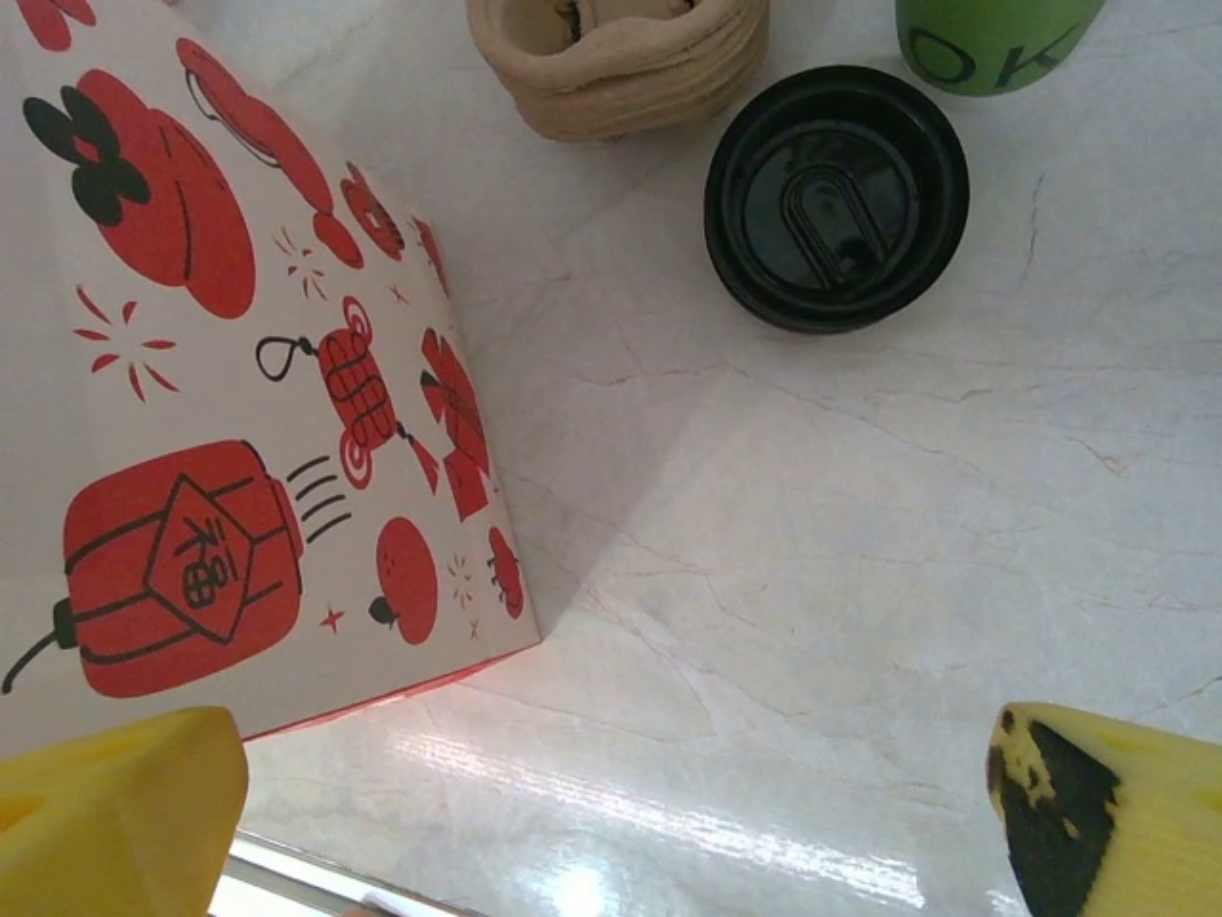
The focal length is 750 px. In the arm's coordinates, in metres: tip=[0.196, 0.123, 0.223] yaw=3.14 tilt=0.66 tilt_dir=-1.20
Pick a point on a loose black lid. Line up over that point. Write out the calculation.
Loose black lid: at (837, 197)
Going straight down, the gripper lands at: (761, 629)
Gap right in the picture ≈ 0.038 m
Gap up in the picture ≈ 0.160 m
Picture right, in the arm's axes = (cos(yaw), sin(yaw)) = (cos(3.14), sin(3.14)) = (-1.000, 0.002)
Picture up, in the arm's axes = (-sin(yaw), cos(yaw)) = (-0.002, -1.000)
Move = gap right × picture right + gap up × picture up = 0.038 × (-1.000, 0.002) + 0.160 × (-0.002, -1.000) = (-0.038, -0.160) m
Goal = tip + move = (0.196, 0.123) + (-0.038, -0.160) = (0.158, -0.037) m
Length of the move = √((-0.038)² + (-0.160)²) = 0.164 m
Lined up to begin with (within 0.02 m)? 0.164 ≥ 0.02, so no
